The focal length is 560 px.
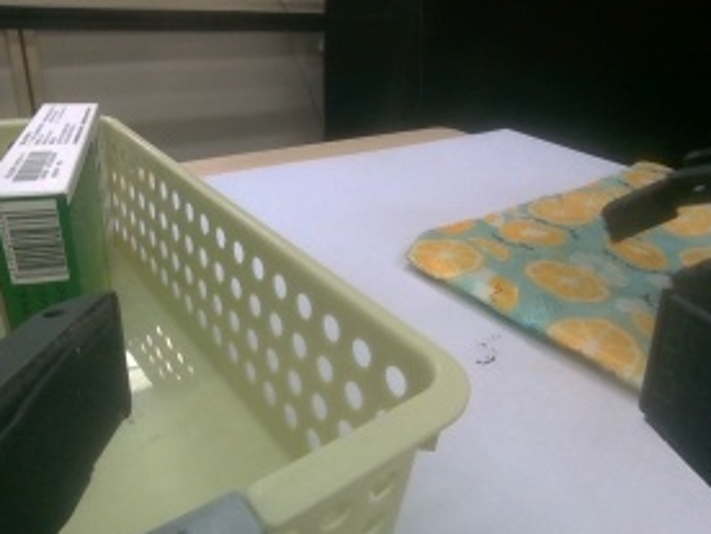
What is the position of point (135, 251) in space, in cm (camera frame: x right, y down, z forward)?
(-12.7, -0.9, 31.5)

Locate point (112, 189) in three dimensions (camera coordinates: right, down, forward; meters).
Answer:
(-0.146, -0.046, 0.329)

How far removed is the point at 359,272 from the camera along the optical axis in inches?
14.03

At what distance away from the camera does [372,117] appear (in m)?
1.62

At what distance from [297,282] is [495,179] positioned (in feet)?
1.29

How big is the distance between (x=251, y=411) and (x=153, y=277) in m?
0.11

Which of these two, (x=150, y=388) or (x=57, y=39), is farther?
(x=57, y=39)

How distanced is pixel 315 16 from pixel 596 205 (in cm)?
114.7

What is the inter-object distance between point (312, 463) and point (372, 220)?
0.33 meters

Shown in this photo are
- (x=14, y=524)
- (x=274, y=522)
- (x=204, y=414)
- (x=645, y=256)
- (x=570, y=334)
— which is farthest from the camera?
(x=645, y=256)

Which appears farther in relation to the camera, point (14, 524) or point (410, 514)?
point (410, 514)

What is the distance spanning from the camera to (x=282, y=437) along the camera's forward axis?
21.6 centimetres

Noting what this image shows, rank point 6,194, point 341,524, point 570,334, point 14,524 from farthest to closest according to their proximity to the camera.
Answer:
point 570,334
point 6,194
point 341,524
point 14,524

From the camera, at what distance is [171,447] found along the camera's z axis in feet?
0.70

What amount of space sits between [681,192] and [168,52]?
1497mm

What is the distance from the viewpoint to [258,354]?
0.22m

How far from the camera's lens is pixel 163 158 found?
0.27 metres

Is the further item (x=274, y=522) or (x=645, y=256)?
(x=645, y=256)

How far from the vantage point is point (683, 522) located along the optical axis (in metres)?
0.21

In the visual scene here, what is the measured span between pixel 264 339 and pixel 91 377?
13.1 cm

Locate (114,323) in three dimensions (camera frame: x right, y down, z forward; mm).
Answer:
(-40, 9, 91)

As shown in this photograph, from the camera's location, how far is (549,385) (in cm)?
27.5

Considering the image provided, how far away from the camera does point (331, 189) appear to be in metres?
0.48
